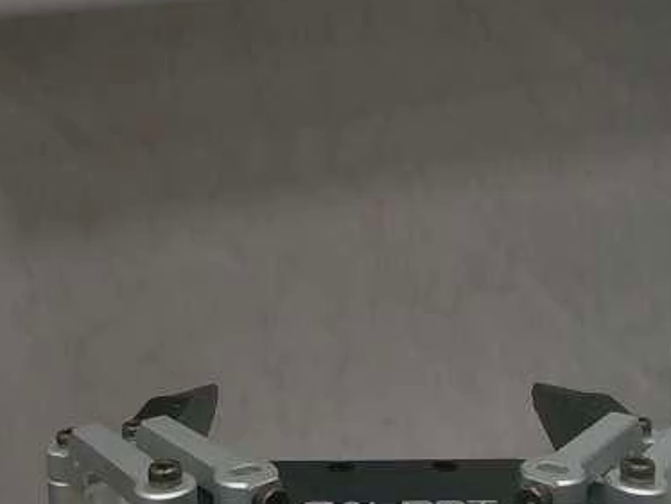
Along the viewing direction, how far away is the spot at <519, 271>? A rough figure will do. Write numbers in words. Fifty-four centimetres.
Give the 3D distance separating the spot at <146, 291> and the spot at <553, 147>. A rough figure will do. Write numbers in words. Thirty-one centimetres.
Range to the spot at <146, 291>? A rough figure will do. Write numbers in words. Forty-eight centimetres.
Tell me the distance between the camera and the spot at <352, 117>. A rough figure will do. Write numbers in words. Forty-nine centimetres.
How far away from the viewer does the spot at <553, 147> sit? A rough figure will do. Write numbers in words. Fifty-three centimetres.
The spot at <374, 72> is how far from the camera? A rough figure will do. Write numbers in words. Forty-nine centimetres.
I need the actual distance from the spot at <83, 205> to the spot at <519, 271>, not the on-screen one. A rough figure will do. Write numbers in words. Thirty-two centimetres.
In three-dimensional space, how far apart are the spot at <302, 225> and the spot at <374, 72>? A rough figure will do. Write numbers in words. Twelve centimetres.
